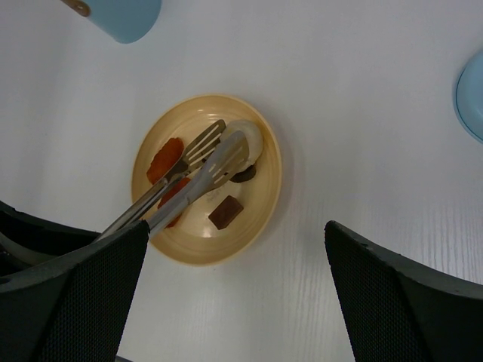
Estimate the actual length of the dark brown chunk near column 230, row 207. approx. 35mm
I want to know how far the dark brown chunk near column 230, row 207 is from the camera. approx. 322mm
What distance separates the yellow plate from the camera? approx. 348mm
